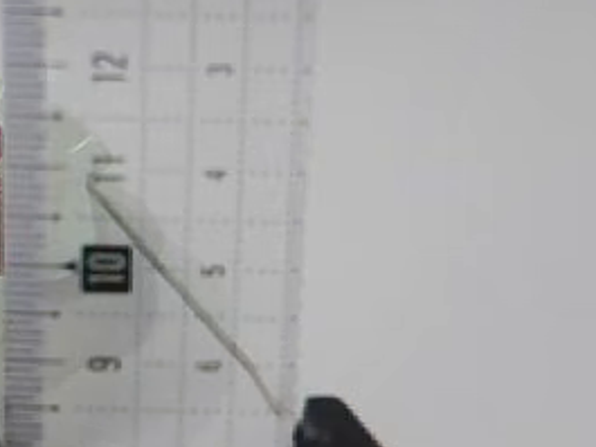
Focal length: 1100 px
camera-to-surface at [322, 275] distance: 45.9 cm
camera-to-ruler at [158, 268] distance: 10.7 cm
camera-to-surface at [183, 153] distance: 10.5 cm
